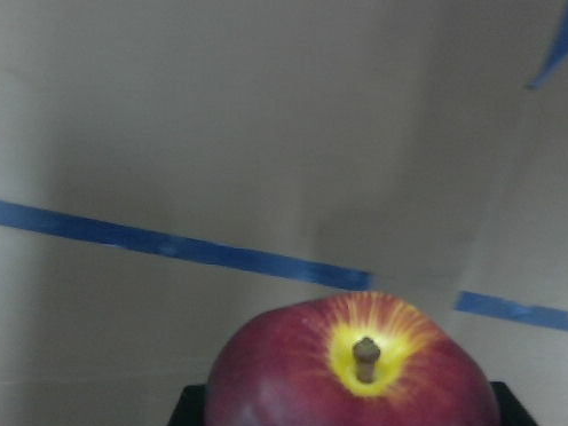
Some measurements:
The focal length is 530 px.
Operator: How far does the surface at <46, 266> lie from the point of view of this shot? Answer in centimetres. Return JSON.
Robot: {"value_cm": 22.3}
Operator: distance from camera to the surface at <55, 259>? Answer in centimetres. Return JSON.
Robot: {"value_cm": 22.3}
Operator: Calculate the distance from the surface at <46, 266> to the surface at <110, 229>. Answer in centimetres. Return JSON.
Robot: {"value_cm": 3.1}
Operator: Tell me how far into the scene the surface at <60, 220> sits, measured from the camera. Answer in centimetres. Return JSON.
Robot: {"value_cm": 21.9}
